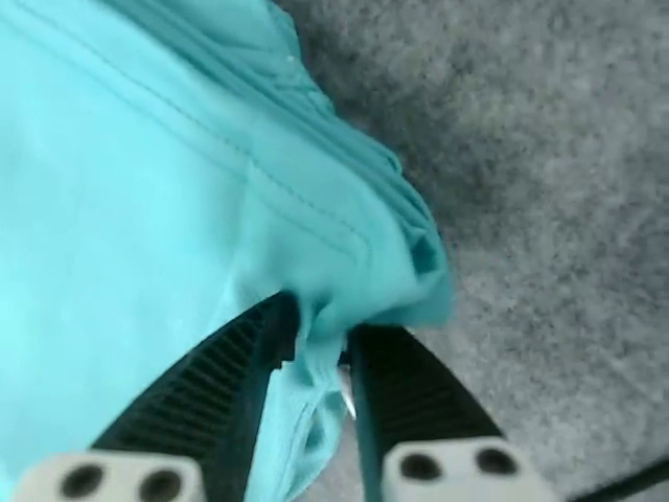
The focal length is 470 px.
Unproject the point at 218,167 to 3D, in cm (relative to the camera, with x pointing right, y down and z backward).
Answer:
(-2.8, -2.0, -12.2)

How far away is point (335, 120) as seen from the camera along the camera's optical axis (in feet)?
0.368

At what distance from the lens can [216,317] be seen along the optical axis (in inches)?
5.40

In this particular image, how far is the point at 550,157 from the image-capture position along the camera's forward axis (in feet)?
0.351

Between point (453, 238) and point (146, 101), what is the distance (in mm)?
84

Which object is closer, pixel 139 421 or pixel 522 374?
pixel 139 421

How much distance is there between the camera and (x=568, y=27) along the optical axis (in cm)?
9.9

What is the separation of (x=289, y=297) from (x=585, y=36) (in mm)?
90

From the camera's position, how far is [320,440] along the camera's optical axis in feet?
0.456

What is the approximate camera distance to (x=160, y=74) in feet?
0.378

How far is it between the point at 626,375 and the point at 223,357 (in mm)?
97

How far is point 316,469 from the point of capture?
0.476 feet

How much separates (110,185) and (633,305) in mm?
137

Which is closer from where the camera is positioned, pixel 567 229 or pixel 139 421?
pixel 139 421

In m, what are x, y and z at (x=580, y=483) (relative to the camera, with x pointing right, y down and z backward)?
(0.068, 0.065, -0.129)

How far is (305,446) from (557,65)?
0.119 metres

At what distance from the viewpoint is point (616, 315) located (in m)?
0.113

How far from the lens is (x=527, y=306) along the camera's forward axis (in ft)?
0.384

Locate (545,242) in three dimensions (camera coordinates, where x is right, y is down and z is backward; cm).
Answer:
(5.1, -0.1, -11.2)
